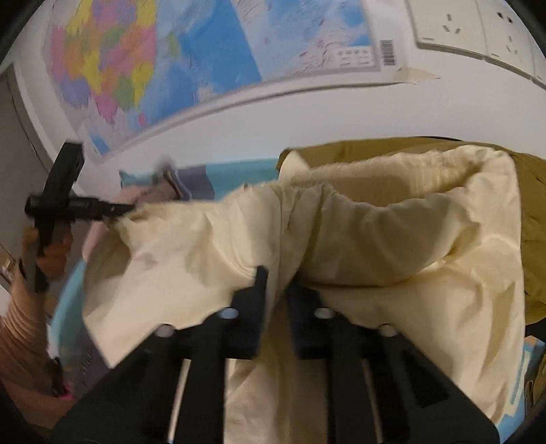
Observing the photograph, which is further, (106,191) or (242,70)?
(106,191)

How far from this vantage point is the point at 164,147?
0.370 meters

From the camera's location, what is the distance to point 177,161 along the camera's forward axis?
0.390 meters

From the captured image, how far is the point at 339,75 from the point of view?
0.174 metres

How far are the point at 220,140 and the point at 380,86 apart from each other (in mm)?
246

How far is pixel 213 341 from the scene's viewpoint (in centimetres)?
6.2

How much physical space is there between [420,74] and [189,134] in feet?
1.144

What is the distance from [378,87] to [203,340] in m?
0.251

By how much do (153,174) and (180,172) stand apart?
0.118m

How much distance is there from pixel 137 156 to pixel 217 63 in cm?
35.5

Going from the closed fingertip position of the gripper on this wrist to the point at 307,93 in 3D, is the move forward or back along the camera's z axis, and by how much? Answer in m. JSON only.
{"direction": "forward", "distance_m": 0.076}

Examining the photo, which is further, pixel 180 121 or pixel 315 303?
pixel 180 121

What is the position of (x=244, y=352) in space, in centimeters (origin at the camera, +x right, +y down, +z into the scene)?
(-1.0, 4.5, 6.4)

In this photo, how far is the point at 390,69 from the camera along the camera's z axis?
0.471 feet

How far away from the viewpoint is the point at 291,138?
261 millimetres

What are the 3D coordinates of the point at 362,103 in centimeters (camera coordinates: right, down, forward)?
(9.8, -13.3, 18.9)

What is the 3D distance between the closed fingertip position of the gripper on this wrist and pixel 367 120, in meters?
0.202

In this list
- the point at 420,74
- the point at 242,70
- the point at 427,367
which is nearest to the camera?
the point at 427,367

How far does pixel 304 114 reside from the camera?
0.229 metres

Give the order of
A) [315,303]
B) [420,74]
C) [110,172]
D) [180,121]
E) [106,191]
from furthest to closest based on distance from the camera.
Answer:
[106,191] → [110,172] → [180,121] → [420,74] → [315,303]

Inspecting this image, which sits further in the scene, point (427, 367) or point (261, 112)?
point (261, 112)

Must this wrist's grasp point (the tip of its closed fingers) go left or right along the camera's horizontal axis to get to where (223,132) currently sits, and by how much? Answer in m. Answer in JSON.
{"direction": "left", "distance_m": 0.079}

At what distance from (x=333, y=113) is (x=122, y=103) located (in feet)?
1.363

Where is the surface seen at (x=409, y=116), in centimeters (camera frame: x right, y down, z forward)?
(14.9, -11.9, 17.3)

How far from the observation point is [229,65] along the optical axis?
0.201m

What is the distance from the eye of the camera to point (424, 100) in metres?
0.150

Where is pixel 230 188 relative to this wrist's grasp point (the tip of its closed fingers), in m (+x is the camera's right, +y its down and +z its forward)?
(-0.073, -0.097, 0.212)
